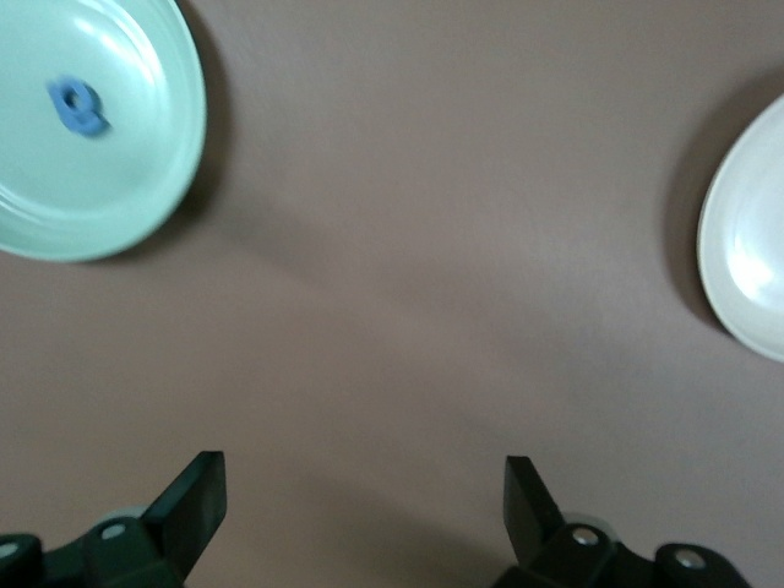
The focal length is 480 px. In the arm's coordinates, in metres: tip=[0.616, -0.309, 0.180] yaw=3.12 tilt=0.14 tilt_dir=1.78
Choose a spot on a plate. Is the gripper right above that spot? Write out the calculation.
Plate: at (82, 195)
Spot straight below the gripper: (373, 329)
Offset right in the picture: about -0.189 m
Offset up in the picture: about 0.100 m
Picture right, in the arm's axes = (cos(yaw), sin(yaw)) = (cos(3.12), sin(3.12)) = (-1.000, 0.022)
Picture up, in the arm's axes = (-sin(yaw), cos(yaw)) = (-0.022, -1.000)
Move = offset right * picture right + offset up * picture up = -0.189 * (-1.000, 0.022) + 0.100 * (-0.022, -1.000) = (0.187, -0.104) m
Target = tip + move = (0.616, -0.309) + (0.187, -0.104) = (0.803, -0.413) m
Length of the move = sqrt(0.187^2 + (-0.104)^2) = 0.214 m
Lined up (within 0.02 m)? 0.214 >= 0.02, so no
